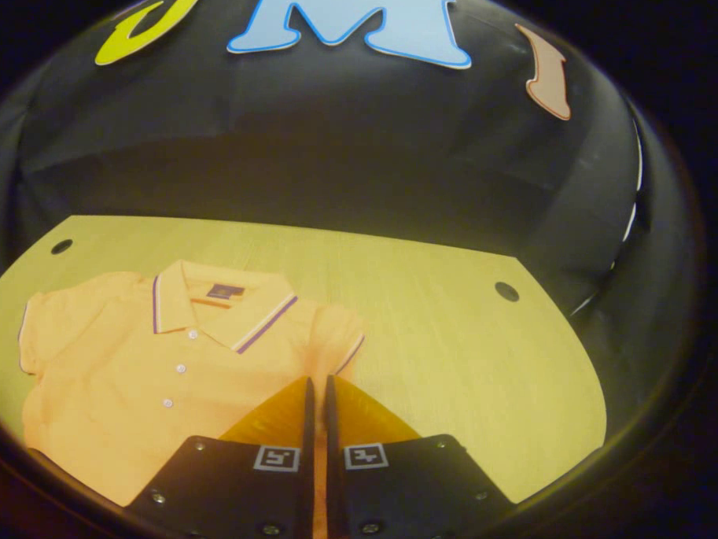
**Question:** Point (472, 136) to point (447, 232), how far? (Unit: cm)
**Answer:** Around 21.9cm.

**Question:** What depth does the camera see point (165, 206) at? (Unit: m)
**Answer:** The depth is 0.356m.

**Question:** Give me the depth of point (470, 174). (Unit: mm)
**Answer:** The depth is 379mm.

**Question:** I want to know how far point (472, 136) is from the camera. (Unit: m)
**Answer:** 0.324m.

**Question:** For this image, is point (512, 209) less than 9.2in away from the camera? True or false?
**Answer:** False

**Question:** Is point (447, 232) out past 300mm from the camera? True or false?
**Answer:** True

